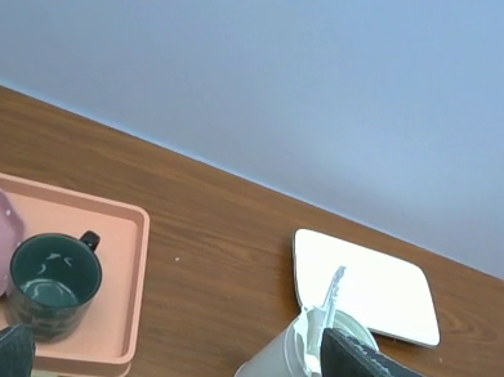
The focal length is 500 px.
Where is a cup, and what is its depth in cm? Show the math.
Location: (56, 272)
Edges: (53, 233), (53, 340)
Size in pixels = 340 - 233 = 107 px
Actual size ≈ 11.3 cm
Depth = focal length × actual size / size in pixels = 500 × 11.3 / 107 = 52.8 cm
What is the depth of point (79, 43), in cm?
70.0
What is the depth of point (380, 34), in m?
0.643
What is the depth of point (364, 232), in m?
0.887
